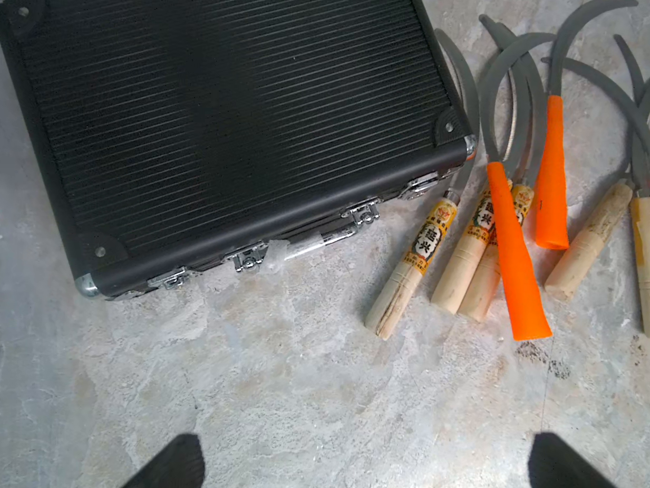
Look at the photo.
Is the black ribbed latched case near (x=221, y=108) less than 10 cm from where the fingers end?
No.
